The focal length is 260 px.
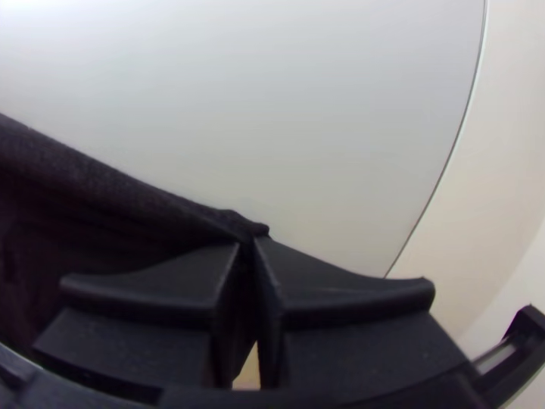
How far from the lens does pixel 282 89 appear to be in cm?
59.3

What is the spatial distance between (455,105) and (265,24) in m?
0.60

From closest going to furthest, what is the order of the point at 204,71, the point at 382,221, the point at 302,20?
the point at 302,20
the point at 204,71
the point at 382,221

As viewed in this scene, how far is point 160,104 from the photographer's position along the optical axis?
1.966ft

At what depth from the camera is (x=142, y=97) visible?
1.929 ft

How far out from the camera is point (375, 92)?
59.4 centimetres

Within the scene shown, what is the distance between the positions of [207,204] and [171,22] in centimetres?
51.3

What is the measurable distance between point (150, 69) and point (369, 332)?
715 mm

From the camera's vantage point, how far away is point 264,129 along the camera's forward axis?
0.64 meters

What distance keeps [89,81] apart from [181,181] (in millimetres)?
418

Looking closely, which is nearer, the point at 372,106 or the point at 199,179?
the point at 372,106

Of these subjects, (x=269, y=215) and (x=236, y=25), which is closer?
(x=236, y=25)

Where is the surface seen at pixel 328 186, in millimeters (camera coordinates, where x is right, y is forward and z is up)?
(157, 713, 47)

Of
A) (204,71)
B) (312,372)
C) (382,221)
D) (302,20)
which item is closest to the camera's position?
(312,372)

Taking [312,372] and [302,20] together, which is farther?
[302,20]

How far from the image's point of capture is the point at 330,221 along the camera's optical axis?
0.76m

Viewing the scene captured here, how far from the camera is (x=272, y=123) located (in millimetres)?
632

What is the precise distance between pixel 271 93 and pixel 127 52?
0.41 meters

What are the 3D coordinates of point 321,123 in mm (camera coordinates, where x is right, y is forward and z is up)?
(127, 632, 204)

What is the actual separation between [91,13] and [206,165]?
0.59m

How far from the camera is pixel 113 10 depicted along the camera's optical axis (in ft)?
1.51

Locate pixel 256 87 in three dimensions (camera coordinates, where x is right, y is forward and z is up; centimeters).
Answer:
(-3.7, 59.0, 28.4)

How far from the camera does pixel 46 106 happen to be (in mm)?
569
